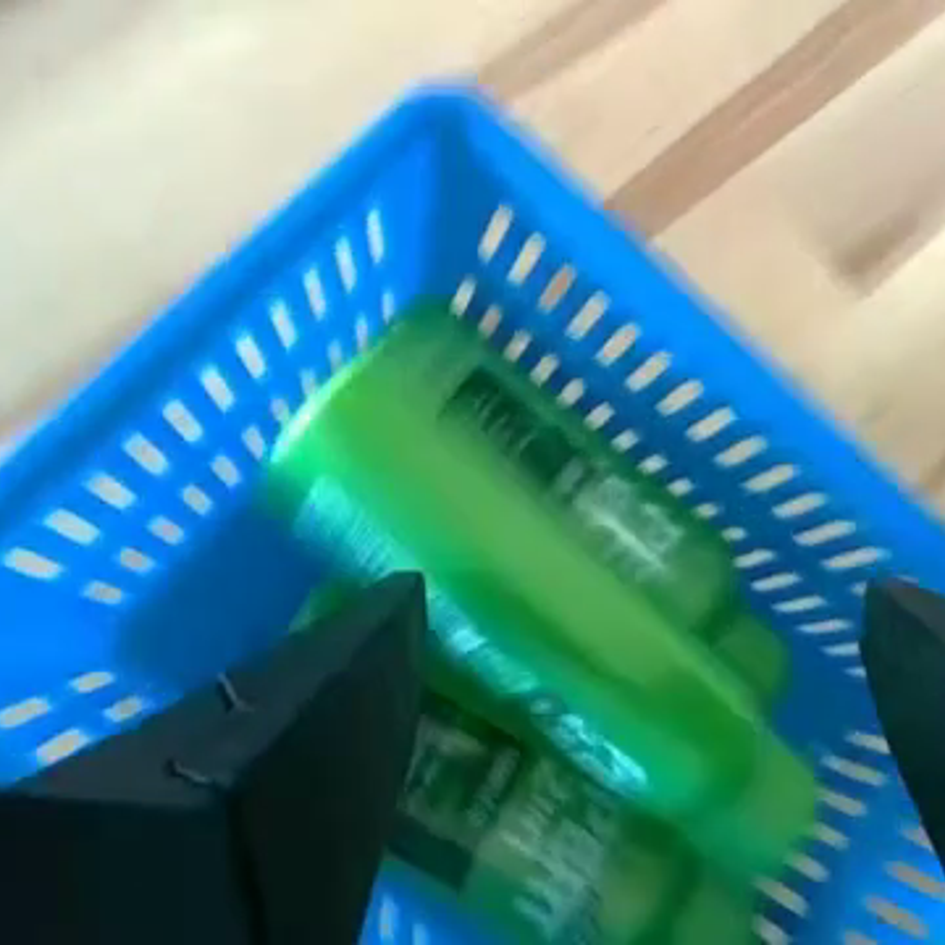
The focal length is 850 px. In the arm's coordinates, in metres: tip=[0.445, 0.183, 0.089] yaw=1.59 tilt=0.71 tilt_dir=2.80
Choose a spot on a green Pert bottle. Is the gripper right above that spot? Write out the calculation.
Green Pert bottle: at (536, 657)
Spot straight below the gripper: (588, 648)
Gap right in the picture ~ -0.007 m
Gap up in the picture ~ -0.001 m
Picture right, in the arm's axes = (cos(yaw), sin(yaw)) = (cos(1.59), sin(1.59)) = (-0.019, 1.000)
Picture up, in the arm's axes = (-sin(yaw), cos(yaw)) = (-1.000, -0.019)
Move = gap right * picture right + gap up * picture up = -0.007 * (-0.019, 1.000) + (-0.001) * (-1.000, -0.019) = (0.001, -0.007) m
New position = tip + move = (0.445, 0.183) + (0.001, -0.007) = (0.446, 0.176) m
Length of the move = sqrt(0.001**2 + (-0.007)**2) = 0.007 m
Lined up (within 0.02 m)? 0.007 < 0.02, so yes
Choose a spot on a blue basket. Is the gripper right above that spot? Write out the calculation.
Blue basket: at (103, 576)
Spot straight below the gripper: (588, 648)
Gap right in the picture ~ -0.072 m
Gap up in the picture ~ 0.009 m
Picture right, in the arm's axes = (cos(yaw), sin(yaw)) = (cos(1.59), sin(1.59)) = (-0.019, 1.000)
Picture up, in the arm's axes = (-sin(yaw), cos(yaw)) = (-1.000, -0.019)
Move = gap right * picture right + gap up * picture up = -0.072 * (-0.019, 1.000) + 0.009 * (-1.000, -0.019) = (-0.008, -0.072) m
New position = tip + move = (0.445, 0.183) + (-0.008, -0.072) = (0.437, 0.111) m
Length of the move = sqrt((-0.008)**2 + (-0.072)**2) = 0.072 m
Lined up (within 0.02 m)? 0.072 >= 0.02, so no
